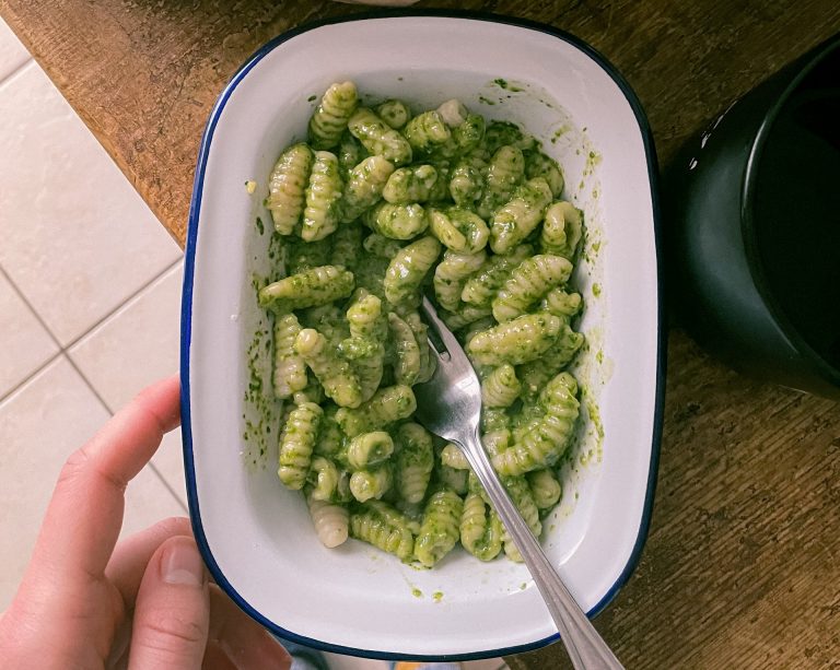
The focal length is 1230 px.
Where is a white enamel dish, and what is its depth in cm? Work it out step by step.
Location: (238, 360)
Endpoints: (383, 657), (462, 14)
Apparent span = √((462 − 383)² + (657 − 14)²) = 648 px
Real span ≈ 20.0 cm
Depth = focal length × real span / apparent span = 1230 × 20.0 / 648 = 38.0 cm
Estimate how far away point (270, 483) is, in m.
0.39
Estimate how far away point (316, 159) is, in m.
0.39
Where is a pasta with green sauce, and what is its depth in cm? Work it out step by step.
Location: (375, 335)
Endpoints: (405, 102), (428, 564)
Apparent span = √((428 − 405)² + (564 − 102)²) = 463 px
Real span ≈ 14.9 cm
Depth = focal length × real span / apparent span = 1230 × 14.9 / 463 = 39.6 cm
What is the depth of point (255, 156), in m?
0.38
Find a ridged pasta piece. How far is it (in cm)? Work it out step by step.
Location: (545, 430)
Endpoints: (514, 474), (576, 383)
Apparent span = √((576 − 514)² + (474 − 383)²) = 110 px
Real span ≈ 3.5 cm
Depth = focal length × real span / apparent span = 1230 × 3.5 / 110 = 39.1 cm
